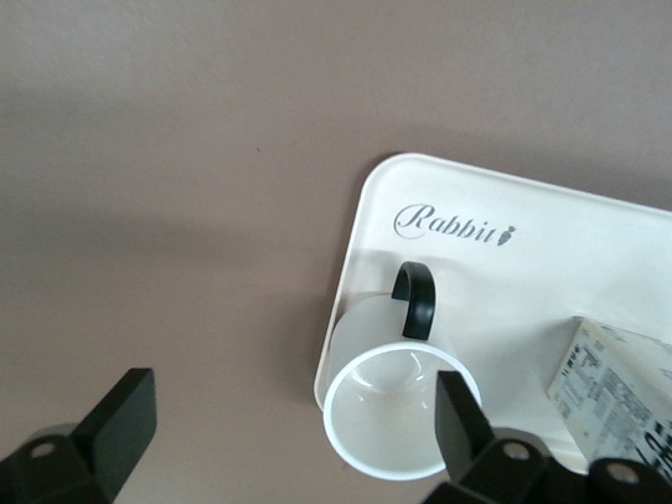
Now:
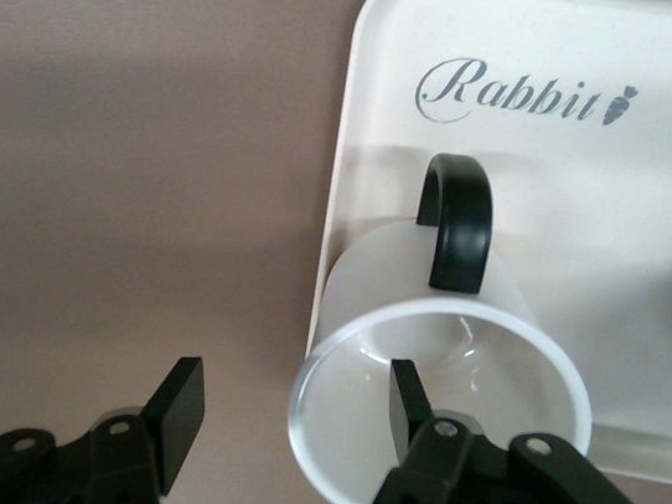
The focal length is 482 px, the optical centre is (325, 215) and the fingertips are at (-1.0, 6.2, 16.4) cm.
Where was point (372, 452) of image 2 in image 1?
[366, 441]
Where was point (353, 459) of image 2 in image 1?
[359, 445]
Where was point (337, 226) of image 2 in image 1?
[343, 296]
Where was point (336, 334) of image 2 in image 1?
[347, 366]
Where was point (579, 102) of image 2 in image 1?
[484, 232]
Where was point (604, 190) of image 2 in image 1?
[498, 282]
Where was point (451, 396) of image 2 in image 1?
[407, 407]
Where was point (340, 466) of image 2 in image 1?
[354, 448]
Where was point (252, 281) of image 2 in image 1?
[282, 328]
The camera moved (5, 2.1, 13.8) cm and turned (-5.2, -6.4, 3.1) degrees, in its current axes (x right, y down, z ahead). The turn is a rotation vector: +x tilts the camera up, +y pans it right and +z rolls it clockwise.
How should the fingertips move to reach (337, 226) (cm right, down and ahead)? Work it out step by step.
Same point in image 1: (343, 296)
Lens distortion: small
Corrected for the turn = (343, 296) rotated by (5.2, 6.4, -3.1) degrees = (400, 250)
Disparity in x = 400 - 337 = 63 px
Pixels from centre = 400 - 325 = 75 px
Depth = (focal length * move right - pixels from centre * move ahead) / disparity = (482 * 5 - 75 * 13.8) / 63 = (2410 - 1035) / 63 = 1375 / 63 = 21.8 cm
Right of the camera = (x - centre x) * depth / focal length = (337 - 325) * 21.8 / 482 = 0.5 cm
Down from the camera = (y - centre y) * depth / focal length = (226 - 215) * 21.8 / 482 = 0.5 cm
Offset = (right, down, depth) - fingertips = (0.5, 0.5, 21.8) - (-1.0, 6.2, 16.4) = (1.5, -5.7, 5.4) cm
If I closed now, would that point be between the fingertips? no
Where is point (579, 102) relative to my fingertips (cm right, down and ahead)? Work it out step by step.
Same point in image 1: (484, 232)
Lens distortion: small
Corrected for the turn = (484, 232) rotated by (5.2, 6.4, -3.1) degrees = (546, 177)
Disparity in y = 177 - 102 = 75 px
Pixels from centre = 177 - 215 = -38 px
Depth = (focal length * move down - pixels from centre * move ahead) / disparity = (482 * 2.1 - (-38) * 13.8) / 75 = (1012.2 - (-524.4)) / 75 = 1536.6 / 75 = 20.5 cm
Right of the camera: about 11.0 cm
Down from the camera: about -4.8 cm
Offset = (right, down, depth) - fingertips = (11.0, -4.8, 20.5) - (-1.0, 6.2, 16.4) = (12.0, -11.0, 4.1) cm
If I closed now, would that point be between the fingertips? no
